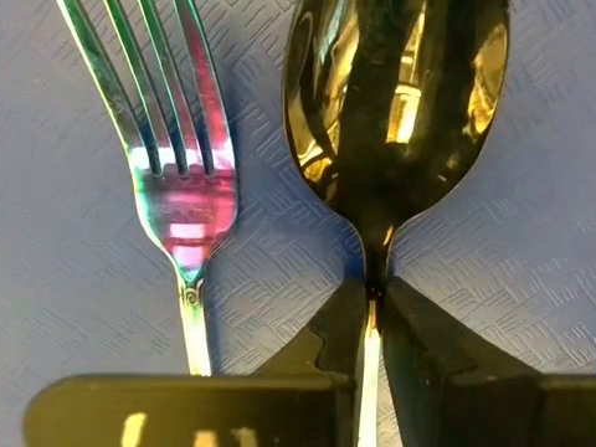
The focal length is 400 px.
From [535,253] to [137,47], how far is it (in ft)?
0.36

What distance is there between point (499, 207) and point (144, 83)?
0.09 metres

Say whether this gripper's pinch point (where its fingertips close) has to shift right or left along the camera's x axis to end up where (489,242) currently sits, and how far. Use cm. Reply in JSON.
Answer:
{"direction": "right", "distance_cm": 3.2}

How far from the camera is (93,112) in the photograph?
98 mm

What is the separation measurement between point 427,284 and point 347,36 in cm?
6.6

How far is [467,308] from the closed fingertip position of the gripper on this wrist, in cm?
2.9

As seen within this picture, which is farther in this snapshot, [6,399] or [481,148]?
[6,399]

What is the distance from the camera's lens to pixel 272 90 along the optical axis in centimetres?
9.4

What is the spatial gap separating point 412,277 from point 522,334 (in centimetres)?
3.9

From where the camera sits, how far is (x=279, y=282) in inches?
4.32

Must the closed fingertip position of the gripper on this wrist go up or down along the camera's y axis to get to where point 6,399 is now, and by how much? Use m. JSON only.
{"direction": "down", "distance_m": 0.035}

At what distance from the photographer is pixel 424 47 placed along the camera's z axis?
3.23 inches

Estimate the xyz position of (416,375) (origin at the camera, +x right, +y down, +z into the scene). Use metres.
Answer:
(0.022, 0.029, 0.074)

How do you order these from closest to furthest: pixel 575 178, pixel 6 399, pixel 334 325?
pixel 334 325
pixel 575 178
pixel 6 399

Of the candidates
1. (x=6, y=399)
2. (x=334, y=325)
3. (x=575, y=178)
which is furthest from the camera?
(x=6, y=399)

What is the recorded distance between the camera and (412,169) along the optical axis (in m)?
0.09

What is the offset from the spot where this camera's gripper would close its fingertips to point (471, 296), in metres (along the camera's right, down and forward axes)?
(0.029, 0.001, 0.001)

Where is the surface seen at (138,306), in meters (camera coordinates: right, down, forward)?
(-0.044, 0.023, 0.116)

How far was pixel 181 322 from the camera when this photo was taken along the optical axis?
0.12m

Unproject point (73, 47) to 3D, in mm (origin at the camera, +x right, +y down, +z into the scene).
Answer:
(-50, -39, 94)

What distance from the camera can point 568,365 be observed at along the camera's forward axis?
0.12 meters

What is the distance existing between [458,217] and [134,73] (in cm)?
8.4

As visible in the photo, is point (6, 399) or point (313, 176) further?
point (6, 399)

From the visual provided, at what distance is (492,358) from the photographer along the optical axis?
6.1cm

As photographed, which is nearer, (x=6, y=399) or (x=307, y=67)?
(x=307, y=67)

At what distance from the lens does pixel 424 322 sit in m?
0.08

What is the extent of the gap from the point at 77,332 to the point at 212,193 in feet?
0.20
